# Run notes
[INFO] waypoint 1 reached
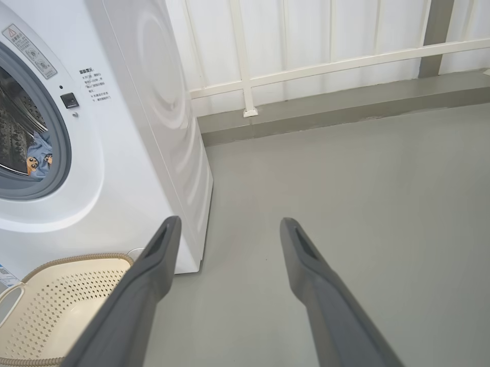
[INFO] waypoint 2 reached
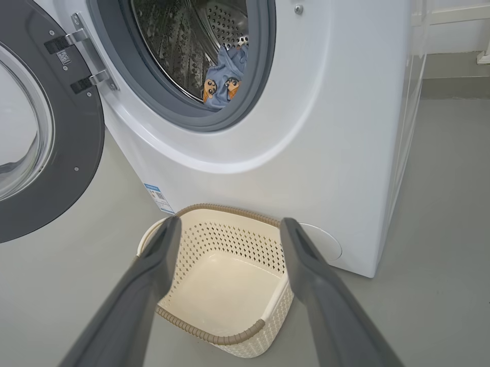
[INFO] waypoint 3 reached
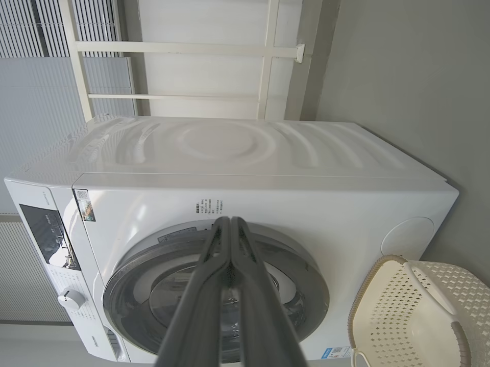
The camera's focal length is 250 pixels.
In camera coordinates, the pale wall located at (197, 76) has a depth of 104 cm.
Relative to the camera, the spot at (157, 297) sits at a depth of 49 cm.
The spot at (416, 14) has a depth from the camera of 55 cm.
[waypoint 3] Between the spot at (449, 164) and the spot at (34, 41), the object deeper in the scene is the spot at (34, 41).
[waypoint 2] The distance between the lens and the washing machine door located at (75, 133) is 43 cm.
